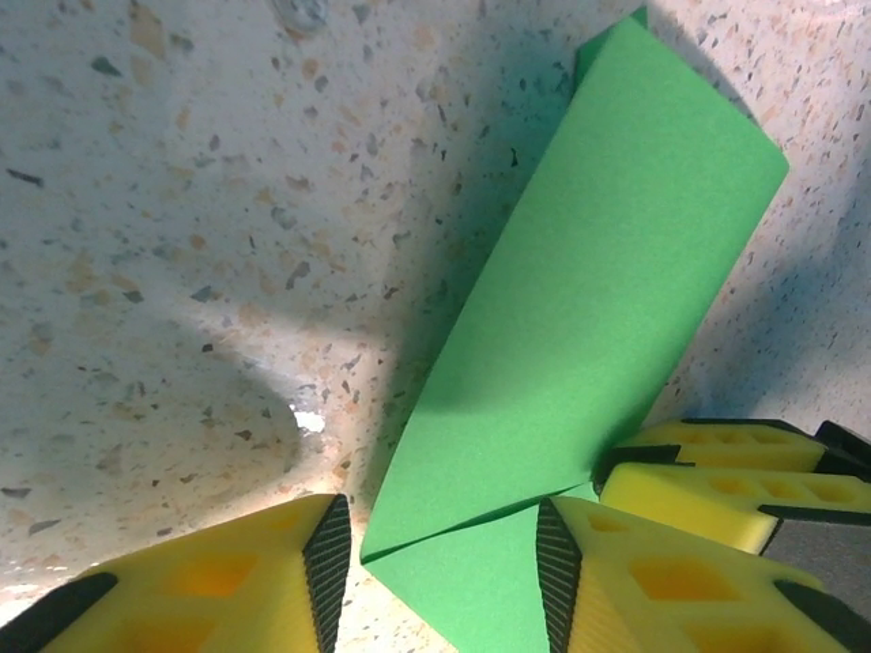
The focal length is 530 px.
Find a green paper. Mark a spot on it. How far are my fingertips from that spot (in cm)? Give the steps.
Where the fingertips would meet: pixel (442, 520), depth ≈ 9.3 cm
Green paper: pixel (640, 210), depth ≈ 11.1 cm
Ahead = object depth - fingertip depth = 11.1 - 9.3 = 1.8 cm
Right of the fingertips ≈ 4.2 cm
Down from the fingertips ≈ -5.9 cm
Total distance = sqrt(ahead^2 + right^2 + down^2) = sqrt(1.8^2 + 4.2^2 + (-5.9)^2) = 7.5 cm
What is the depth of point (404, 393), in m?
0.105
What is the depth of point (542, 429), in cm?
12.9
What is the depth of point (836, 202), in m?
0.171
